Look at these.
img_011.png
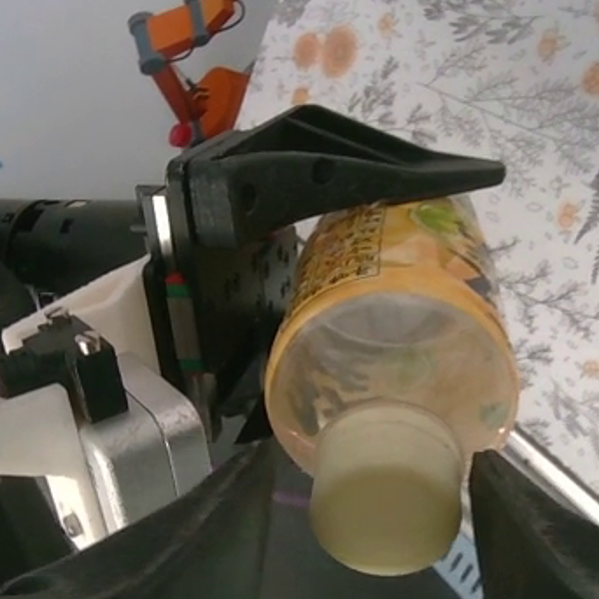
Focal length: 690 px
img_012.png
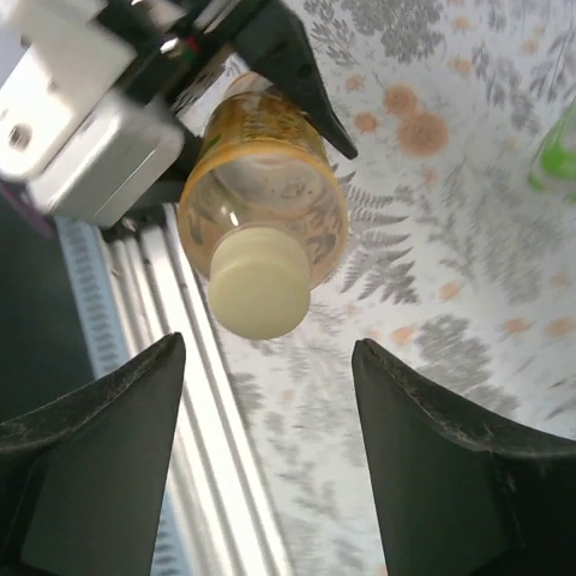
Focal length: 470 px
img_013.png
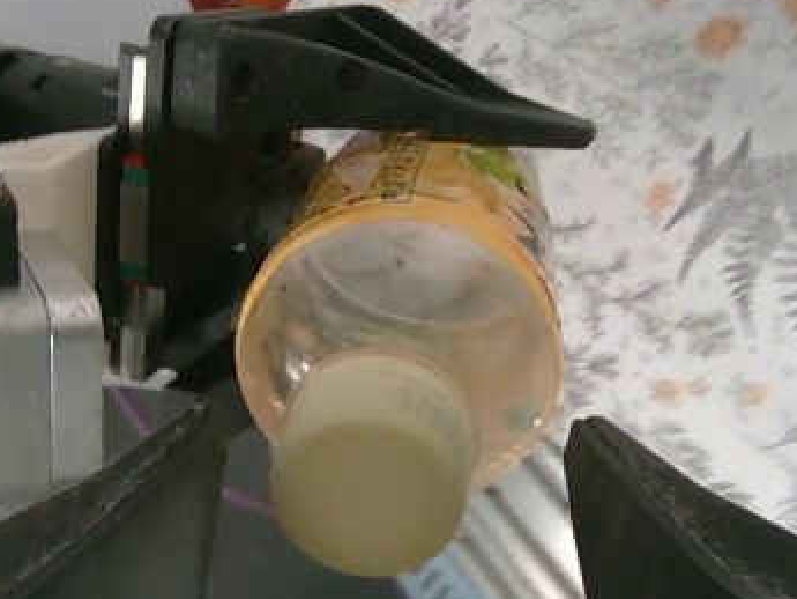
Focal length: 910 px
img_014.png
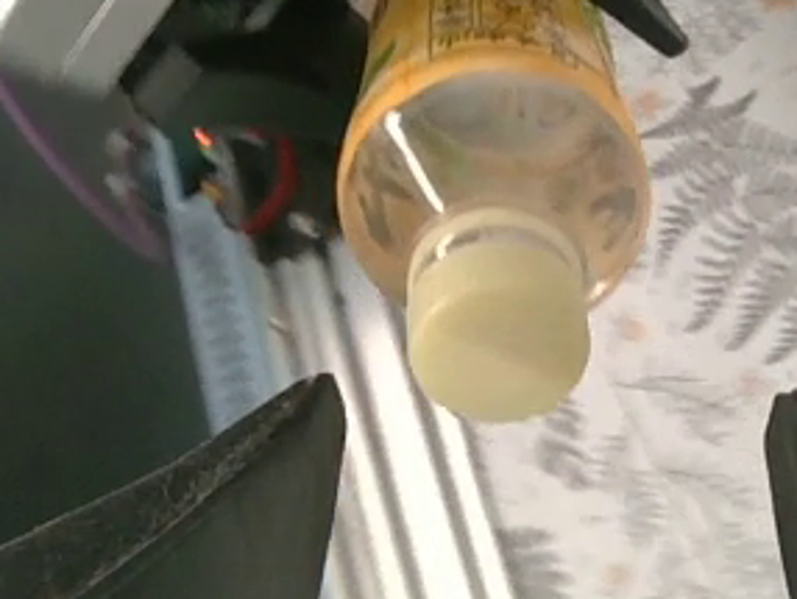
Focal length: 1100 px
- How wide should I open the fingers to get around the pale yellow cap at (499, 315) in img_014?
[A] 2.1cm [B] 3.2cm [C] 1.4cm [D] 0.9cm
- B
